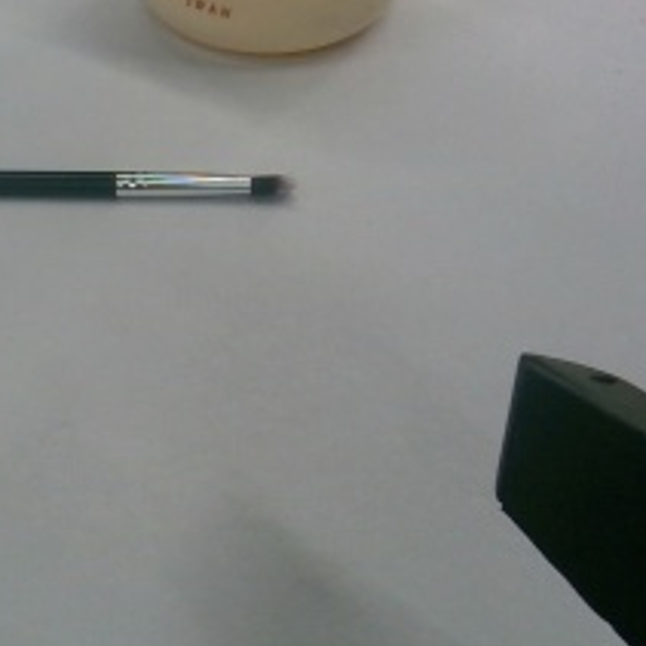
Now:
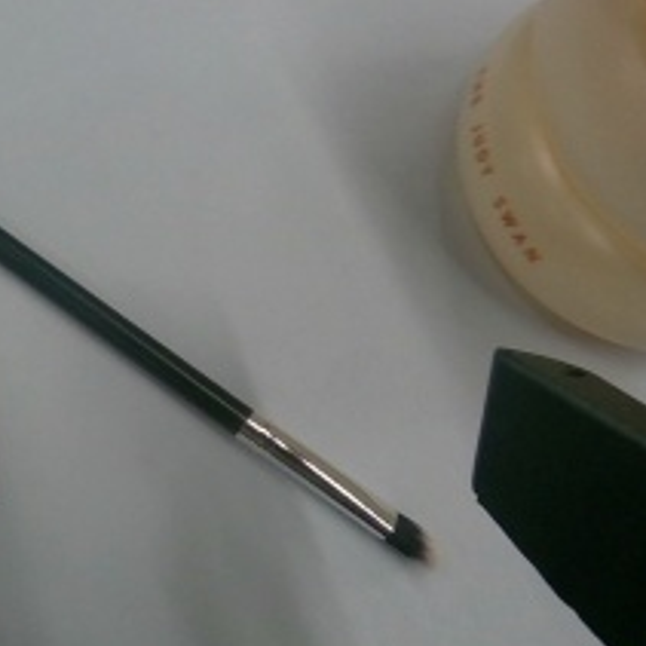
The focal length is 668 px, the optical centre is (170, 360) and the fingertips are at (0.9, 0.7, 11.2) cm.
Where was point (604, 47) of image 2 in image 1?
out of view
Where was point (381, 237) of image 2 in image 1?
[140, 71]
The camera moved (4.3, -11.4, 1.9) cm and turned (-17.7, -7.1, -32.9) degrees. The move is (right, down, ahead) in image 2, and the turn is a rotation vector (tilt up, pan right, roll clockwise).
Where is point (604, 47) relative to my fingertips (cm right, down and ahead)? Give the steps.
Same point in image 1: out of view, so can't triangulate
Depth ≈ 12.3 cm
Right of the camera = (x - centre x) · depth / focal length = (604 - 170) · 12.3 / 668 = 8.0 cm
Down from the camera = (y - centre y) · depth / focal length = (47 - 360) · 12.3 / 668 = -5.8 cm
From the fingertips = (right, down, depth) - fingertips = (8.0, -5.8, 12.3) - (0.9, 0.7, 11.2) = (7.1, -6.5, 1.1) cm
If I closed now, would that point be between the fingertips? no
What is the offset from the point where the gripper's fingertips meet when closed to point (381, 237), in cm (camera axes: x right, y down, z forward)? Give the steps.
Same point in image 1: (140, 71)
Lens distortion: small
Without the rotation = (140, 71) rotated by (17.7, 7.1, 32.9) degrees = (488, -153)
Disparity in y = -153 - 237 = -390 px
Pixels from centre = -153 - 360 = -513 px
Depth = (focal length · move down - pixels from centre · move ahead) / disparity = (668 · (-11.4) - (-513) · 1.9) / (-390) = (-7615.2 - (-974.7)) / (-390) = -6640.5 / (-390) = 17.0 cm
Right of the camera = (x - centre x) · depth / focal length = (381 - 170) · 17.0 / 668 = 5.4 cm
Down from the camera = (y - centre y) · depth / focal length = (237 - 360) · 17.0 / 668 = -3.1 cm
From the fingertips = (right, down, depth) - fingertips = (5.4, -3.1, 17.0) - (0.9, 0.7, 11.2) = (4.5, -3.8, 5.8) cm
If I closed now, would that point be between the fingertips? no
